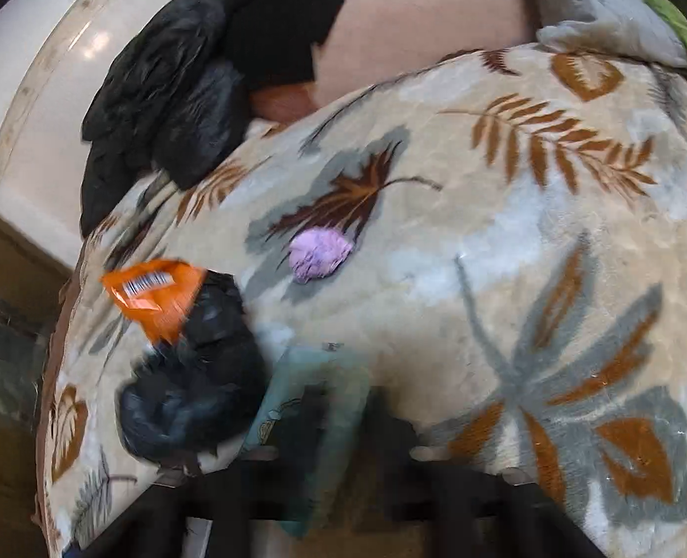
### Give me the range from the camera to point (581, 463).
69 mm

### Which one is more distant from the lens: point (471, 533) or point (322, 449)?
point (322, 449)

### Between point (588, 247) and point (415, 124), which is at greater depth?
point (415, 124)

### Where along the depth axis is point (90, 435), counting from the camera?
199 mm

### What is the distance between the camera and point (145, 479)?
143 mm

